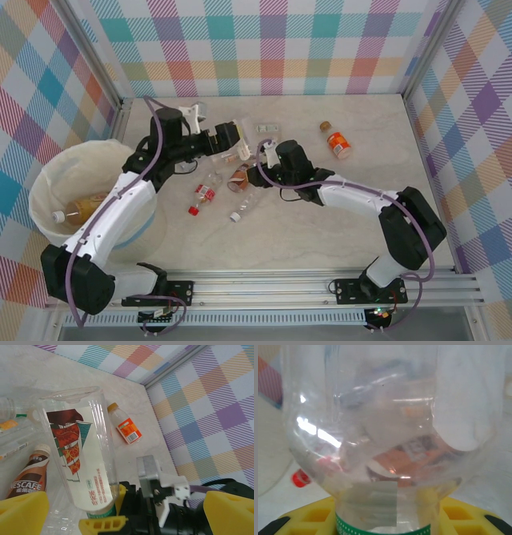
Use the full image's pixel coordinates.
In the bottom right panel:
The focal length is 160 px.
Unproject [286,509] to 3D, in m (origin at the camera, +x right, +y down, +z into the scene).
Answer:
(-0.184, 0.131, 0.294)

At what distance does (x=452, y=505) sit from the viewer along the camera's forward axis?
0.229ft

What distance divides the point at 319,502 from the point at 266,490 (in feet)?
1.149

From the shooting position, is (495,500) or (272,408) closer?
(495,500)

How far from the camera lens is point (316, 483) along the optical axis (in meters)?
0.293

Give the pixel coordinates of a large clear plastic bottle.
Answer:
[377, 416]

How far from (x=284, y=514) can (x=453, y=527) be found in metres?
0.067

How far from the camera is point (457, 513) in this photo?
0.228ft

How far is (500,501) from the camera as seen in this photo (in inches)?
7.01

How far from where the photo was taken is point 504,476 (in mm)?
187

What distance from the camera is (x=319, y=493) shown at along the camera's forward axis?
11.03 inches

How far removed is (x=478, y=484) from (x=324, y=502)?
0.626 ft

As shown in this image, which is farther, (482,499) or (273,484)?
(273,484)

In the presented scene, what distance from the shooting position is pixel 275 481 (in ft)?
1.097

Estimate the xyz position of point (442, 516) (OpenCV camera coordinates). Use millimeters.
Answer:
(25, 32, 65)

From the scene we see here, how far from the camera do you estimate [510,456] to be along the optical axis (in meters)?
0.193
